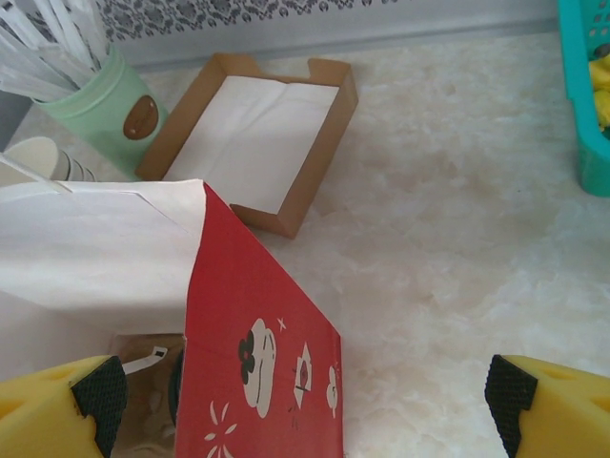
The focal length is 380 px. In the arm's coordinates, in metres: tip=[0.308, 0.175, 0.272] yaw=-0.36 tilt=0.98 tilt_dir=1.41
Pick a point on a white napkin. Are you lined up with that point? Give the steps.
White napkin: pixel (249, 143)
Spot straight below the gripper: (394, 416)
Offset right in the image ≈ -0.140 m
Offset up in the image ≈ 0.310 m
Image right, in the arm's axes = (cos(yaw), sin(yaw)) = (cos(-0.36), sin(-0.36)) = (0.936, -0.352)
Image up, in the arm's axes = (-sin(yaw), cos(yaw)) = (0.352, 0.936)
Move = offset right × image right + offset up × image up = -0.140 × (0.936, -0.352) + 0.310 × (0.352, 0.936) = (-0.022, 0.339) m
Goal = tip + move = (0.308, 0.175) + (-0.022, 0.339) = (0.286, 0.514) m
Length of the move = √((-0.022)² + 0.339²) = 0.340 m
Lined up (within 0.02 m)? 0.340 ≥ 0.02, so no
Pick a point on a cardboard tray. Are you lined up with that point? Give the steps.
Cardboard tray: pixel (325, 72)
Spot straight below the gripper: (394, 416)
Offset right in the image ≈ -0.035 m
Offset up in the image ≈ 0.380 m
Image right, in the arm's axes = (cos(yaw), sin(yaw)) = (cos(-0.36), sin(-0.36)) = (0.936, -0.352)
Image up, in the arm's axes = (-sin(yaw), cos(yaw)) = (0.352, 0.936)
Move = offset right × image right + offset up × image up = -0.035 × (0.936, -0.352) + 0.380 × (0.352, 0.936) = (0.101, 0.368) m
Goal = tip + move = (0.308, 0.175) + (0.101, 0.368) = (0.409, 0.543) m
Length of the move = √(0.101² + 0.368²) = 0.382 m
Lined up (within 0.02 m)? 0.382 ≥ 0.02, so no
